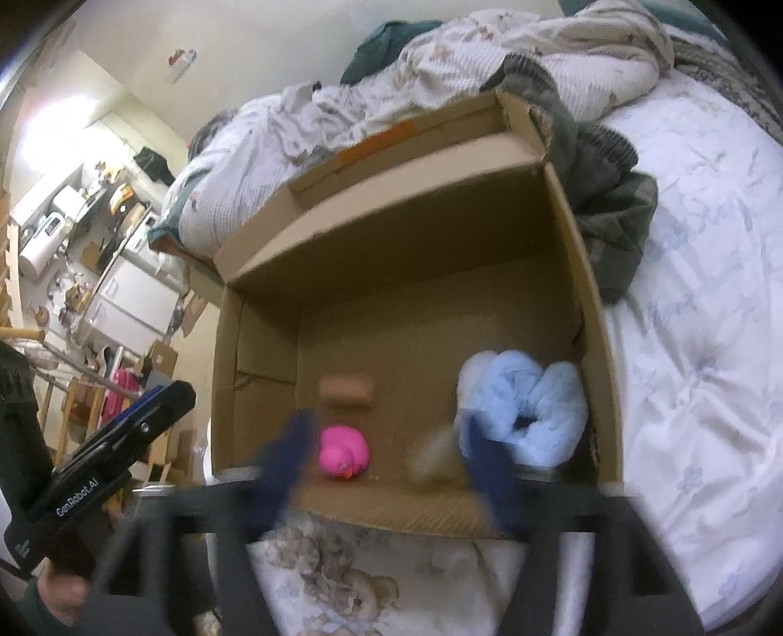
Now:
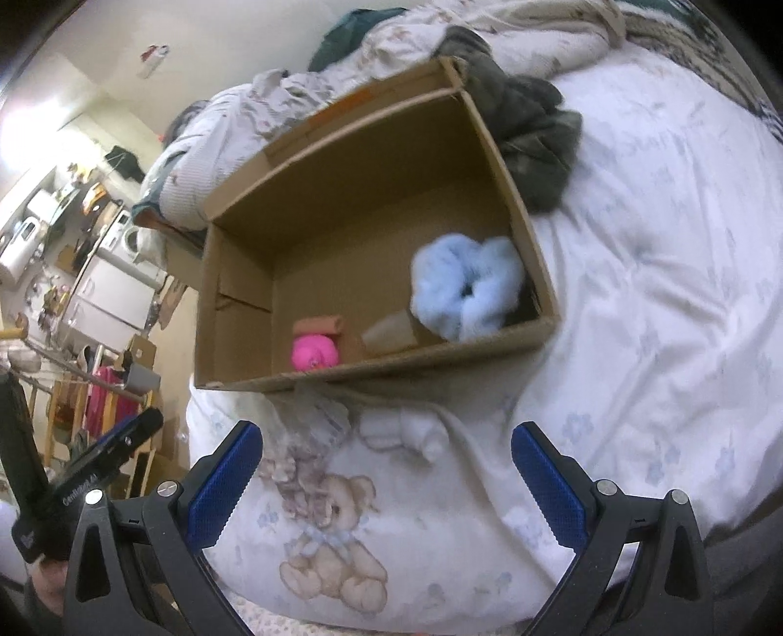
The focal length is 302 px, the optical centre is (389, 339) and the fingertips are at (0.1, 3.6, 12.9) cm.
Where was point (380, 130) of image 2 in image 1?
[433, 200]
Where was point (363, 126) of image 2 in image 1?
[412, 197]
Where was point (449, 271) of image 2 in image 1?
[501, 404]
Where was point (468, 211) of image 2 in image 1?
[529, 304]
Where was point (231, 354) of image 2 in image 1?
[251, 435]
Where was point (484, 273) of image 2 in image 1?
[542, 415]
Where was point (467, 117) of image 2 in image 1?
[548, 198]
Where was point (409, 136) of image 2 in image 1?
[470, 211]
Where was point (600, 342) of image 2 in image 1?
[646, 474]
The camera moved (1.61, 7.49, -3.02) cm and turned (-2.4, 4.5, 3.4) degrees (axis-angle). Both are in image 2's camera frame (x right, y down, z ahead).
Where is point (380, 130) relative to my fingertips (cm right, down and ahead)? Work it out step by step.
In image 1: (433, 200)
Lens distortion: too large to triangulate
Depth ≈ 20.0 cm
Right of the camera ≈ -0.7 cm
Down from the camera ≈ -16.7 cm
From the fingertips = (right, down, depth) - fingertips = (-0.7, -16.7, 20.0) - (0.1, 3.6, 12.9) = (-0.8, -20.3, 7.1) cm
Between the fingers? no
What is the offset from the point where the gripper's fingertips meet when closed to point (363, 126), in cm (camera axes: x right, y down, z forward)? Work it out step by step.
In image 1: (412, 197)
Lens distortion: too large to triangulate
Depth ≈ 19.4 cm
Right of the camera ≈ -2.0 cm
Down from the camera ≈ -16.8 cm
From the fingertips = (right, down, depth) - fingertips = (-2.0, -16.8, 19.4) - (0.1, 3.6, 12.9) = (-2.1, -20.4, 6.5) cm
Between the fingers? no
